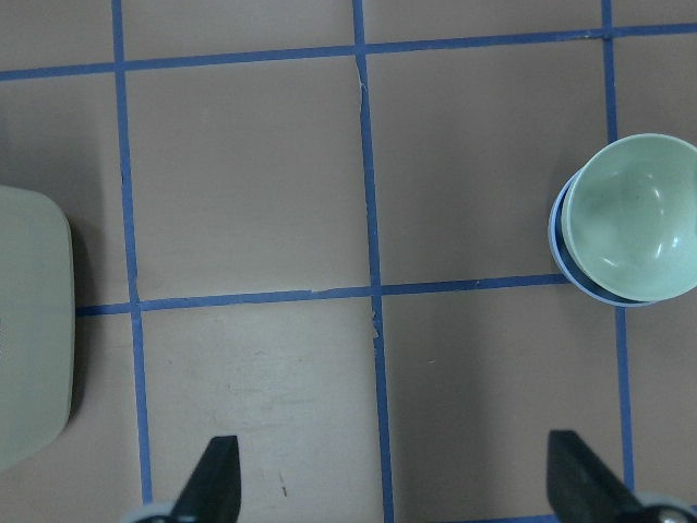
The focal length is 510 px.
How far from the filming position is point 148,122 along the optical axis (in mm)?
498

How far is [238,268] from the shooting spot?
50.8cm

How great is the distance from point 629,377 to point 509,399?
122 millimetres

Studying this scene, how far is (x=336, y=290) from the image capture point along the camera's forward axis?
50.7 cm

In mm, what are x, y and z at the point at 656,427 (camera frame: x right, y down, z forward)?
(312, 168, 511)

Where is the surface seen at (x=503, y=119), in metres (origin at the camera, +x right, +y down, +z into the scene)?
(0.149, -0.137, 0.489)

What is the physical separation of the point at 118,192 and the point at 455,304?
35.0 centimetres

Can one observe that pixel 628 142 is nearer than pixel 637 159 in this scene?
Yes

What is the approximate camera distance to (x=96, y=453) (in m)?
0.529

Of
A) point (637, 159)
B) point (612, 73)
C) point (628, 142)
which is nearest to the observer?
point (628, 142)

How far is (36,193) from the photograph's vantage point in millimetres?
479

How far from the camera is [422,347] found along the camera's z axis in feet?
1.672

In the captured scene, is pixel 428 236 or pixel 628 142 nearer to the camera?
pixel 628 142

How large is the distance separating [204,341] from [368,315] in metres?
0.166

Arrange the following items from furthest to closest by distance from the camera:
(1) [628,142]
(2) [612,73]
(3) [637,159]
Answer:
(2) [612,73] → (3) [637,159] → (1) [628,142]

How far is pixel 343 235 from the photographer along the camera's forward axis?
0.503 meters

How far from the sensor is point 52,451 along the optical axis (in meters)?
0.530

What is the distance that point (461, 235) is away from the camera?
500mm

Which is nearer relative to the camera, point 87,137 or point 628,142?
point 628,142

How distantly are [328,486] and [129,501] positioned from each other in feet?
0.683

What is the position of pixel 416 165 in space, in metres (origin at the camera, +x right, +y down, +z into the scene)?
(0.066, -0.093, 0.495)

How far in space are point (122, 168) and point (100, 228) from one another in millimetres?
63

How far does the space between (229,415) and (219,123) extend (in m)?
0.290
